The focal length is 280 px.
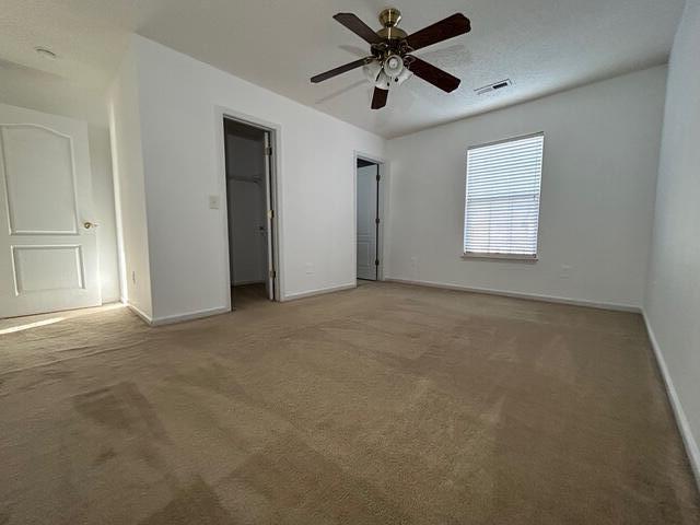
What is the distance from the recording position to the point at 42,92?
3234mm

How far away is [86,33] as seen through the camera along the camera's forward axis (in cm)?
245

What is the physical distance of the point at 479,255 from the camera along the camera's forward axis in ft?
14.1

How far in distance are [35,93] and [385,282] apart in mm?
5368

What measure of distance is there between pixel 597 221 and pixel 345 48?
3.52 m

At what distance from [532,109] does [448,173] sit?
132 centimetres

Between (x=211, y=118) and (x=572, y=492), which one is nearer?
(x=572, y=492)

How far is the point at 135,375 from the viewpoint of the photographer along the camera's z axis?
1758 mm

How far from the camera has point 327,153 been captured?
4.20 m

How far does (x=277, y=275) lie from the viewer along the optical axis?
3.77 metres

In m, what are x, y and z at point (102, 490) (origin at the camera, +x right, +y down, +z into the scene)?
(-0.86, 0.79, 0.95)

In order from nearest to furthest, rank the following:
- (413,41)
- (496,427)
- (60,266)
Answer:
(496,427), (413,41), (60,266)

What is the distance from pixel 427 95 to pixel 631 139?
7.74 feet

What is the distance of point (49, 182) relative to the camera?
3.19 meters

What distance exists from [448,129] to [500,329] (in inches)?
134

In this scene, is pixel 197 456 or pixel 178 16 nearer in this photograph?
pixel 197 456

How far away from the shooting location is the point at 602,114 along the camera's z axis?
328 cm

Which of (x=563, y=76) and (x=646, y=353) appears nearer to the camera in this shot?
(x=646, y=353)

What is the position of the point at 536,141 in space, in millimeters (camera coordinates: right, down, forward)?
(2533, -1642, 3754)

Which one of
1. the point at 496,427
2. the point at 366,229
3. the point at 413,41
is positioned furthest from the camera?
the point at 366,229

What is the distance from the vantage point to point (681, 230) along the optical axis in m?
1.64

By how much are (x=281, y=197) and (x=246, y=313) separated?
60.9 inches

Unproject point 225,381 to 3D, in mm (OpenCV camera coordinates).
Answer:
(-760, 727, 1692)
